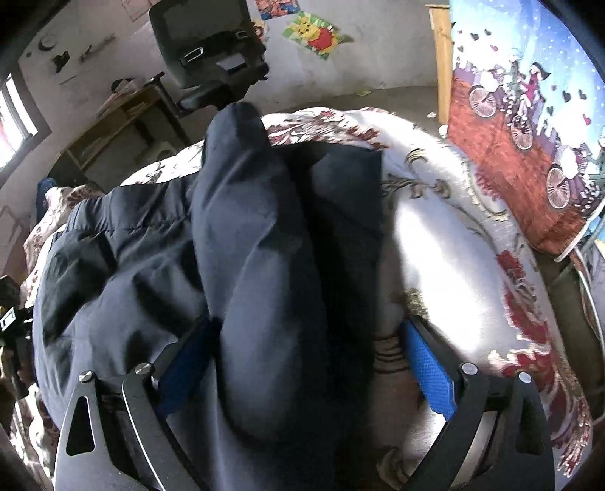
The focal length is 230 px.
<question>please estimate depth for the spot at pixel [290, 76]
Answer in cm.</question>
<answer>134.2 cm</answer>
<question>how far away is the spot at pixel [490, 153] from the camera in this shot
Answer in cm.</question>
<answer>50.2 cm</answer>
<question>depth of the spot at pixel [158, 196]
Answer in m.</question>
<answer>0.157 m</answer>
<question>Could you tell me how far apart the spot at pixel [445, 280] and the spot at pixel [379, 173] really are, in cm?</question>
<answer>6.8 cm</answer>
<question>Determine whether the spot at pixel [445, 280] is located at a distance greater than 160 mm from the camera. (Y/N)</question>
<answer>N</answer>
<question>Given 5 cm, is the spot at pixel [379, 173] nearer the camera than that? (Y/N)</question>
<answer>N</answer>
